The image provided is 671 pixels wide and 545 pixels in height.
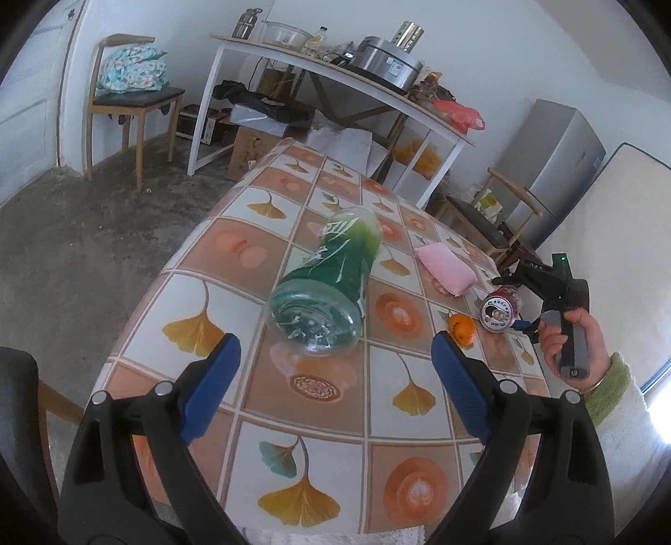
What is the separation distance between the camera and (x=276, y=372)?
0.18m

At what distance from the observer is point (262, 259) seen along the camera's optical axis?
256mm

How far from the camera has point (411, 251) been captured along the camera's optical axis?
0.43 metres

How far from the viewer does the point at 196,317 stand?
0.17 metres

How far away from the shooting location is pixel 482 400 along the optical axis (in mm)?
65

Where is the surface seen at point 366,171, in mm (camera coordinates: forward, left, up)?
(1545, -189, 604)

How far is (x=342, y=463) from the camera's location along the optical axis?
14.3cm

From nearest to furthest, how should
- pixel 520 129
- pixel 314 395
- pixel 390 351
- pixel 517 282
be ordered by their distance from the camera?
pixel 314 395
pixel 390 351
pixel 517 282
pixel 520 129

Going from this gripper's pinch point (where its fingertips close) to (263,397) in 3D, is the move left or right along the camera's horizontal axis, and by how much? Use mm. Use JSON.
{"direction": "left", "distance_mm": 51}

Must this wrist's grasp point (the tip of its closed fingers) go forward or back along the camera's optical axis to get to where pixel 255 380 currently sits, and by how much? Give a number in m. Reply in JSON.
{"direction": "forward", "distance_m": 0.034}

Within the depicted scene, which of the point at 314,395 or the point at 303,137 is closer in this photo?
the point at 314,395

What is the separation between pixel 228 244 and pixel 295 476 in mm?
218

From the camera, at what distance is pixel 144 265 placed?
670 millimetres

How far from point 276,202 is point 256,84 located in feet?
5.26

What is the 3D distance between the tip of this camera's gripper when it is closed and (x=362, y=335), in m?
0.12

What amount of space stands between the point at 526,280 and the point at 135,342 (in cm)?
46.3

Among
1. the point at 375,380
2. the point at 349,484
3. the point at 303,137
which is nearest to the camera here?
the point at 349,484

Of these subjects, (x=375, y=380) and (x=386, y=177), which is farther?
(x=386, y=177)

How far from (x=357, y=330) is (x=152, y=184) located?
123.8 centimetres

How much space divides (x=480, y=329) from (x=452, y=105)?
1.12 meters

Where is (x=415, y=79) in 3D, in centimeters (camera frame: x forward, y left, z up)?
(85.5, -34.0, 81.0)

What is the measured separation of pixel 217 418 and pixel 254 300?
10.8 centimetres

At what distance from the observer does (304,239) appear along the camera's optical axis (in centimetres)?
31.8

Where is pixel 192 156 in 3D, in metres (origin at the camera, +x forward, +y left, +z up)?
(1.055, 0.720, 0.553)

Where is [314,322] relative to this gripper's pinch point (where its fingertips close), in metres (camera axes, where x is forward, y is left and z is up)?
(0.045, 0.015, -0.004)

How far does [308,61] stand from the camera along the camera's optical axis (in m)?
0.76

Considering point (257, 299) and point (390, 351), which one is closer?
point (257, 299)
